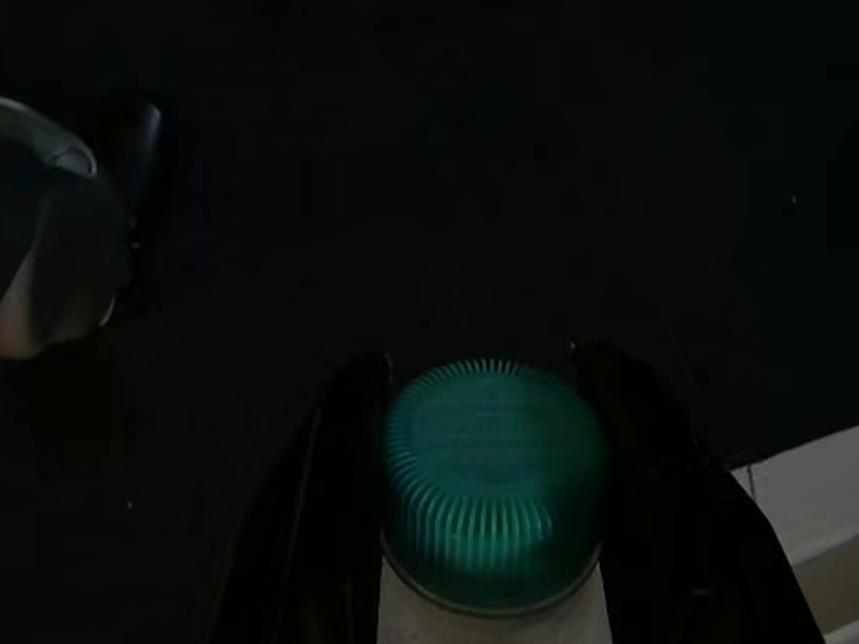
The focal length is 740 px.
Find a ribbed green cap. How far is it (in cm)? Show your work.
Pixel: (496, 456)
Opposite edges: (496, 361), (496, 613)
Size in the image = 613 − 361 = 252 px
Real size ≈ 2.8 cm
Depth = focal length × real size / size in the image = 740 × 2.8 / 252 = 8.2 cm
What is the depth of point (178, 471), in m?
0.638
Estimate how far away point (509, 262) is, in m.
0.656
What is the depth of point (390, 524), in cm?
7.7
